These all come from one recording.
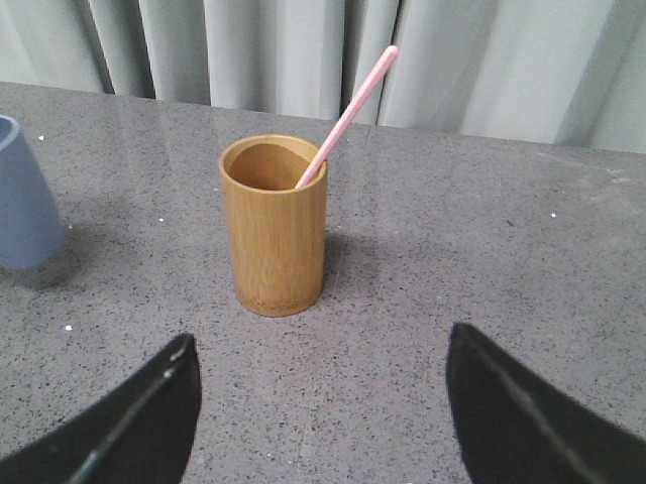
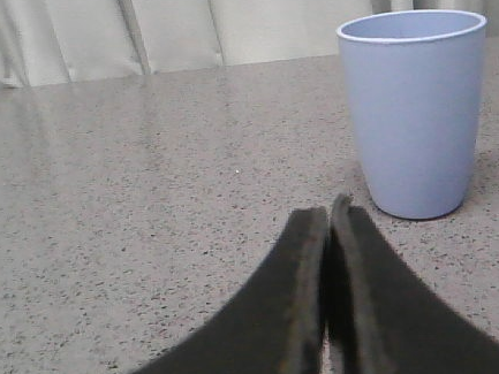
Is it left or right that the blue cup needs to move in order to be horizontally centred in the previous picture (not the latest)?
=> right
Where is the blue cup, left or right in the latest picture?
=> right
